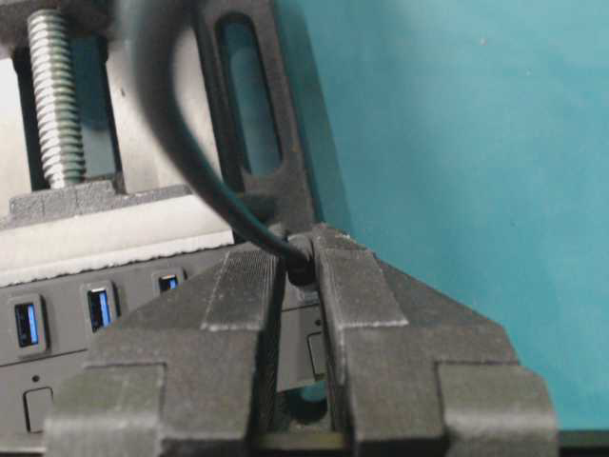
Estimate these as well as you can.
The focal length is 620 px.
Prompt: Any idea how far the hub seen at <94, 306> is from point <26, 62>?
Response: about 0.106 m

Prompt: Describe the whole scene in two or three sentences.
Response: A dark gripper reaches in from the bottom of the view, with its fingers around a dark cable. Behind it, a metal vise with a threaded screw holds a grey device with blue USB ports. Everything sits over a plain teal surface.

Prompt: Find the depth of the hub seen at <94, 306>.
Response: about 0.181 m

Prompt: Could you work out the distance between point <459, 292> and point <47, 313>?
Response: about 0.150 m

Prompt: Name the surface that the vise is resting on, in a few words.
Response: A teal tabletop

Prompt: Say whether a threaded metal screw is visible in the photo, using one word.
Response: Yes

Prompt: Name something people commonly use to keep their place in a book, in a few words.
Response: A bookmark

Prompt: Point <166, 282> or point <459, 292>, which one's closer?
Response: point <166, 282>

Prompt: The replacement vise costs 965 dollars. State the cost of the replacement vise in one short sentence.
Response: The replacement vise costs 965 dollars.

